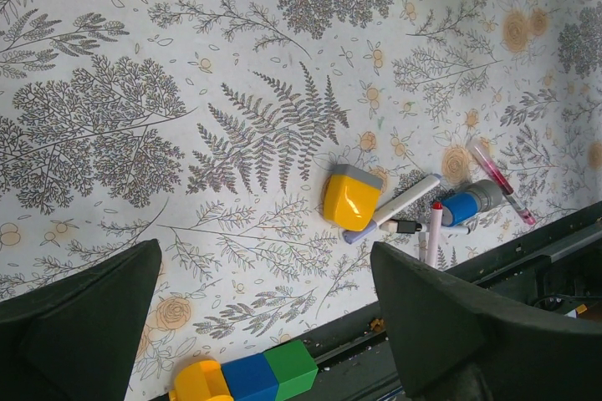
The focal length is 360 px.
L/R offset to the yellow eraser @ column 352, row 194 from the tips (meters)? Just the number. Count right as positive.
0.073
Is the gap between the fingertips and the blue cap @ column 352, row 236 smaller than 0.4 m? Return a boolean.
True
Going 0.2 m along the direction the fingers point: short of the yellow eraser @ column 352, row 194 still? Return a boolean.
False
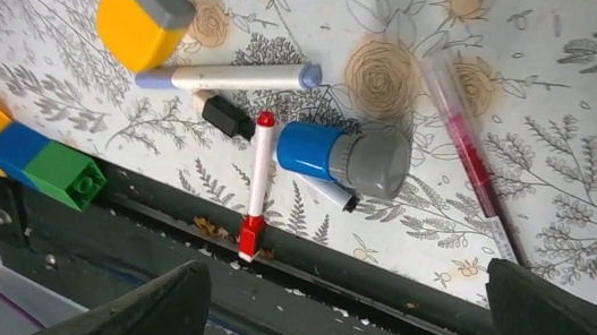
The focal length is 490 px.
L/R offset to the yellow block @ column 139, row 43 from the tips (meters)? Just the number. Positive means right.
-0.115
Going 0.4 m along the direction the fingers point: short of the yellow block @ column 139, row 43 still? Return a boolean.
False
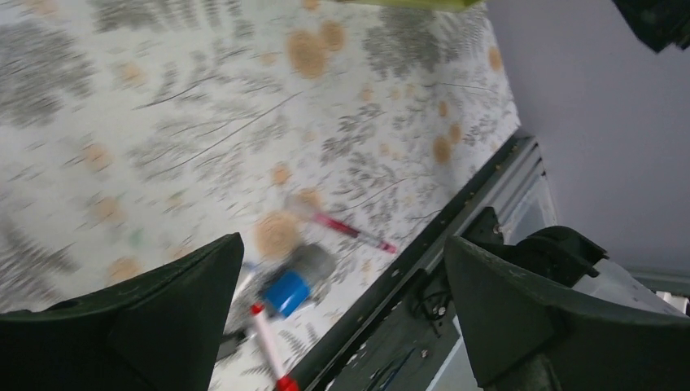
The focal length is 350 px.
L/R offset to the red pen @ column 298, row 207 from the tips (meters)? Just the number. Count right as positive.
-0.042
Going 0.16 m along the direction the fingers point: short of the red pen @ column 298, row 207 still? Return a boolean.
False
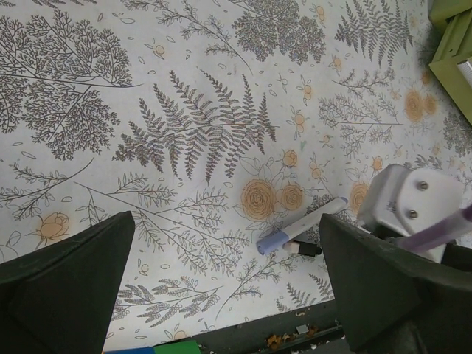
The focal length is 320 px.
L/R offset to the marker @ column 275, row 240 from the tips (meters)? Just the number. Count right as positive.
0.045
Going 0.04 m along the direction the fingers point: short of the marker @ column 275, row 240 still? Return a boolean.
True
